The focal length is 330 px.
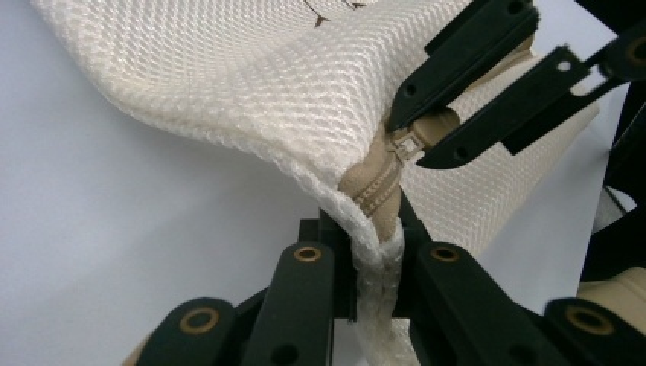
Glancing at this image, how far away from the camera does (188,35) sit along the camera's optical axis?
133mm

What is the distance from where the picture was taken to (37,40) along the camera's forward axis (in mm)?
129

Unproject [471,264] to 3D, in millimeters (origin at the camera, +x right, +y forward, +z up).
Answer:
(29, 64, -16)

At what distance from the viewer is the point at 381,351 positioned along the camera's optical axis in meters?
0.085

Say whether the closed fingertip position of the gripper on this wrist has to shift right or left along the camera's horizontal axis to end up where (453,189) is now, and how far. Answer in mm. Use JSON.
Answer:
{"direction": "right", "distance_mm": 55}

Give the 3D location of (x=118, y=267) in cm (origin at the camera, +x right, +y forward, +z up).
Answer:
(-6.3, 10.0, -2.6)

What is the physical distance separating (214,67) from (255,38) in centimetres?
4.3

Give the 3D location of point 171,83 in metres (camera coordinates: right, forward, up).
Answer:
(-0.049, 0.106, 0.032)

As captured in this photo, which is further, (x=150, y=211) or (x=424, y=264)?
(x=150, y=211)

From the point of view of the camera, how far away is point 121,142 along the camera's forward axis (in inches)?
4.72

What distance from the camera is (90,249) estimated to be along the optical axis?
10.0cm

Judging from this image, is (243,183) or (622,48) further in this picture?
(243,183)

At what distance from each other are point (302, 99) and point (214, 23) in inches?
3.73

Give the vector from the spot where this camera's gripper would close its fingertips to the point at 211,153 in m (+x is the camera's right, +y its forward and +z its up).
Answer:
(-0.052, 0.013, 0.019)

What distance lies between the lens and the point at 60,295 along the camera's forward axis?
3.61 inches

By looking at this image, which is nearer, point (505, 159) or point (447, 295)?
point (447, 295)

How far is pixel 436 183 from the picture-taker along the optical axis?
16.2cm

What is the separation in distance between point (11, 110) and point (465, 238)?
0.624 feet

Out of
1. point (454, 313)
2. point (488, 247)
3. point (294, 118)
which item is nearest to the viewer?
point (454, 313)

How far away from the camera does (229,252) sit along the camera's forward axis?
11.6 centimetres

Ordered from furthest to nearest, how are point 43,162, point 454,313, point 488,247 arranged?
point 488,247 → point 43,162 → point 454,313

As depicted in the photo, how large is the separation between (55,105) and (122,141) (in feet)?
0.085

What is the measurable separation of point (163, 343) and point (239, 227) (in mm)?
72

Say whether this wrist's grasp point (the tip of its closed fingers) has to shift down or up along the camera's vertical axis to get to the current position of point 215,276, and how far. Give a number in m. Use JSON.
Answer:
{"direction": "down", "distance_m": 0.024}

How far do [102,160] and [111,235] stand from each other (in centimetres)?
2.8

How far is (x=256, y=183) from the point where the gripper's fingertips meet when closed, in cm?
3.6

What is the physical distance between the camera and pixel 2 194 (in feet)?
0.322
